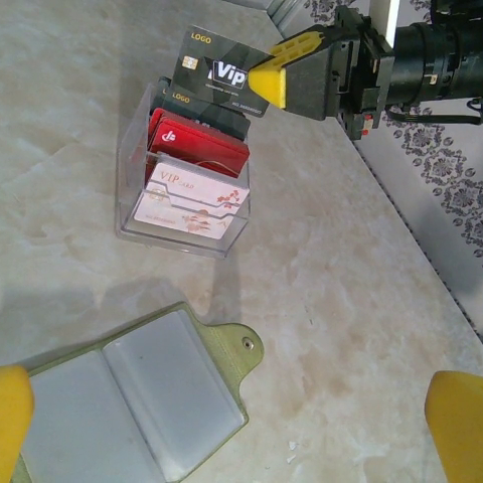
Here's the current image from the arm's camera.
For the dark VIP credit card at pixel (x=213, y=62), what's the left/right correction for the gripper in inches? Count right as positive.
=> -0.5
Determine if the end effector, advanced 7 inches along its pointing direction, would still be short of the dark VIP credit card at pixel (x=213, y=62).
=> yes
Gripper frame: the dark VIP credit card at pixel (x=213, y=62)'s up/down offset from the tool axis in inches? Use signs: + is down.
=> -2.5
